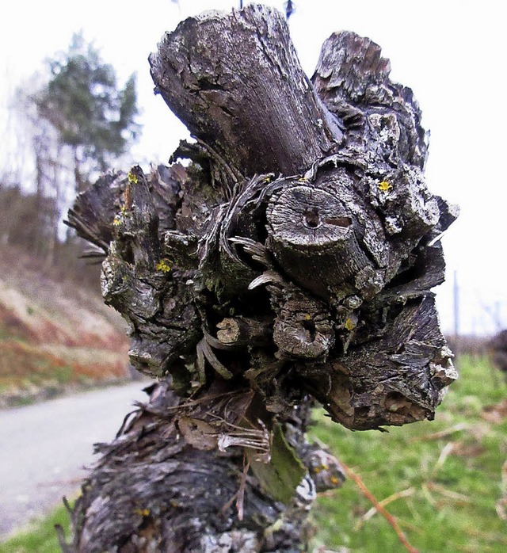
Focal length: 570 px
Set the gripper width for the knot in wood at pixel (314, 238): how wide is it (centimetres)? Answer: about 3.0 centimeters
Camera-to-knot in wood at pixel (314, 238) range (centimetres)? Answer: about 19.3 centimeters
